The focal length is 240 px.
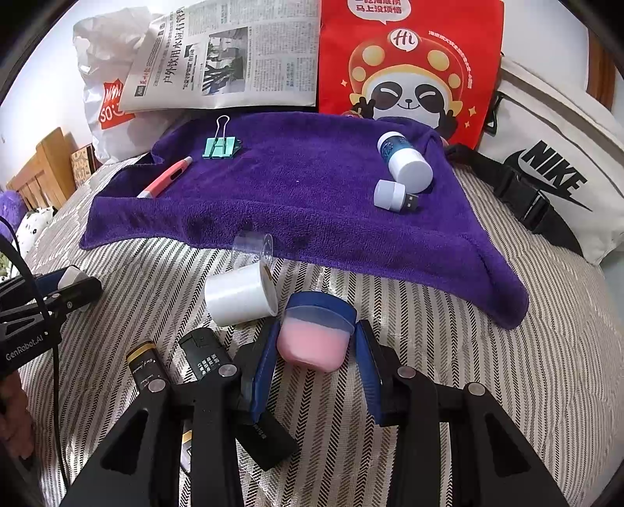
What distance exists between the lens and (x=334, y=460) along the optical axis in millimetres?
82

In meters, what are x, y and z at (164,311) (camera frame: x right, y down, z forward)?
(-0.097, 0.030, 0.129)

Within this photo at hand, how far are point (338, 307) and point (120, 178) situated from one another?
0.26 m

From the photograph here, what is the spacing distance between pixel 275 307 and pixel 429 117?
0.961 ft

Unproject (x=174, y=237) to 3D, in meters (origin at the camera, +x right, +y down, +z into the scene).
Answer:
(-0.112, -0.022, 0.165)

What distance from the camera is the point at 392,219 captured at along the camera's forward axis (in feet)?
0.58

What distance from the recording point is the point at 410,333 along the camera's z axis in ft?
0.40

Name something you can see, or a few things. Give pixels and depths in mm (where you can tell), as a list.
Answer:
- clear cap [253,247]
- dark gold-capped tube [144,365]: 96 mm
- blue lid [321,302]: 114 mm
- white roll [239,296]: 107 mm
- small white USB light [393,195]: 170 mm

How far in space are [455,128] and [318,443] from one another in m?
0.35

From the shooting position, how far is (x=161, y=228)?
16.0 cm

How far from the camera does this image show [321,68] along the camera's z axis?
0.23 m

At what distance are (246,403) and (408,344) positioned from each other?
9.2 cm

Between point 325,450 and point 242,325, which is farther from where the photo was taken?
point 242,325

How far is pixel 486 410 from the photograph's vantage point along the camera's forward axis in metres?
0.05

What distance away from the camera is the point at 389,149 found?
207 millimetres

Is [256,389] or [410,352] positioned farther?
[410,352]

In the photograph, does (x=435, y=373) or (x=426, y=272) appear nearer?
(x=435, y=373)

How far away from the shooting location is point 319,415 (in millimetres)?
97
